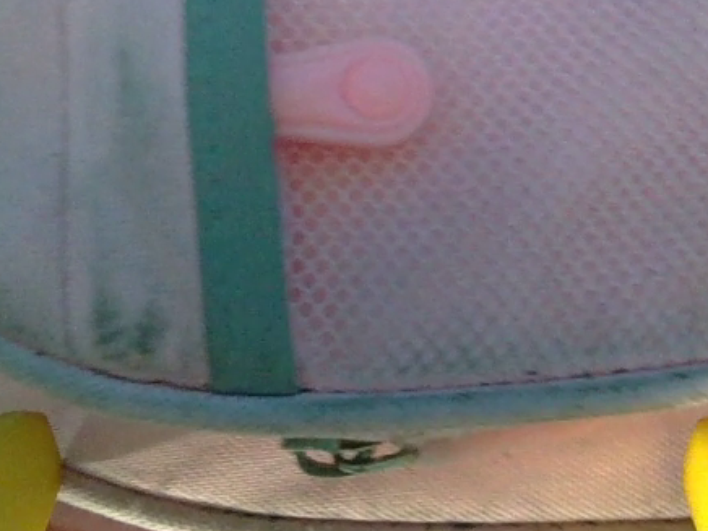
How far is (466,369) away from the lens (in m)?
0.090

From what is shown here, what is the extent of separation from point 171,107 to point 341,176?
0.086 feet

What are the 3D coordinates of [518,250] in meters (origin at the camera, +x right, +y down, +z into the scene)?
(0.023, -0.002, 0.090)

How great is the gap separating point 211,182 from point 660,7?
0.070m

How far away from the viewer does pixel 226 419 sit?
88 mm

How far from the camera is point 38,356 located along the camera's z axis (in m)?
0.089

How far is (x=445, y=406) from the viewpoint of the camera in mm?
87

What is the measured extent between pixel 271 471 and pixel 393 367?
0.084ft

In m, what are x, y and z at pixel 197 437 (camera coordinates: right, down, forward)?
(-0.023, 0.025, 0.095)

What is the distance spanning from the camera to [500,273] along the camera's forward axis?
0.090 metres

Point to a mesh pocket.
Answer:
(570,124)

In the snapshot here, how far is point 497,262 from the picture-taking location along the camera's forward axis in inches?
3.56

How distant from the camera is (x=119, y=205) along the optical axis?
0.091 meters

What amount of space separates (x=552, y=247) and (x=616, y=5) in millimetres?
37

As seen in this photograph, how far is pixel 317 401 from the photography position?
0.089m
